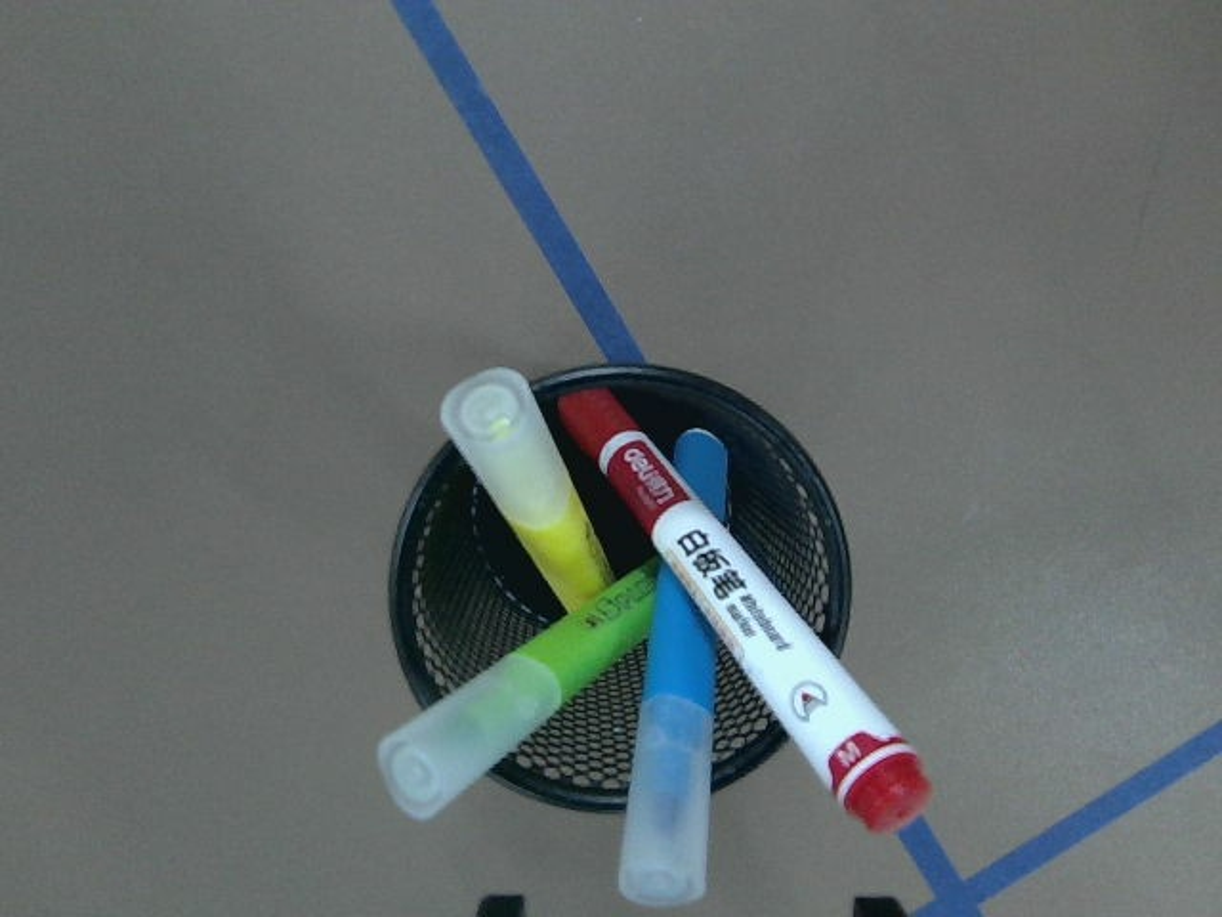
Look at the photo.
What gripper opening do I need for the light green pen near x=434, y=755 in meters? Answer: 0.014 meters
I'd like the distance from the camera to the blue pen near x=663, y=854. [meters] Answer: 0.145 meters
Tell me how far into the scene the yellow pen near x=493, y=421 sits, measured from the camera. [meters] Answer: 0.147 meters
